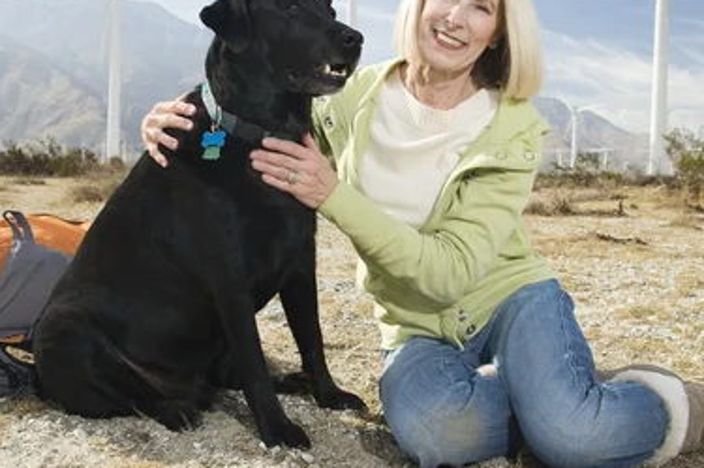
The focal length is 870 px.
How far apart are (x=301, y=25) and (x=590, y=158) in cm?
1871

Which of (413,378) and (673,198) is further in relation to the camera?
(673,198)

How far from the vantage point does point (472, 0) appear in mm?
2844

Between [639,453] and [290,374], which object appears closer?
[639,453]

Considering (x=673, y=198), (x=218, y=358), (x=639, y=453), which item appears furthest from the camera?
(x=673, y=198)

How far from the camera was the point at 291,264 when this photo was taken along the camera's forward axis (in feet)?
9.23

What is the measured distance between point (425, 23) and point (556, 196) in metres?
9.59

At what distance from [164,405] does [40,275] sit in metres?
1.02

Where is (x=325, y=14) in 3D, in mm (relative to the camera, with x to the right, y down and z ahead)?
(-88, -737, 2902)

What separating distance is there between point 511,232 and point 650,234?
6.73 meters

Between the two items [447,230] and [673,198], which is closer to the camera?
[447,230]

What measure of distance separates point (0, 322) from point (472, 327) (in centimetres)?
187

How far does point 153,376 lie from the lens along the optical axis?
2.95 m

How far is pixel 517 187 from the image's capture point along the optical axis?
2.86 metres

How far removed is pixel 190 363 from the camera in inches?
117

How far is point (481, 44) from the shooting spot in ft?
9.49

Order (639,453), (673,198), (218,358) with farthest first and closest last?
(673,198)
(218,358)
(639,453)

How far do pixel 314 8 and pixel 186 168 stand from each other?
2.22 feet

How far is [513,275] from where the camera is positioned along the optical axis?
116 inches

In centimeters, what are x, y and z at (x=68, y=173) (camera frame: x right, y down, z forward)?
(-560, -120, 1741)

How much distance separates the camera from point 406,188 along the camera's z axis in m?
2.94

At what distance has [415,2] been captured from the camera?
116 inches

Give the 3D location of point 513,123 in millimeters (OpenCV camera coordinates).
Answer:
(548, -376, 2929)
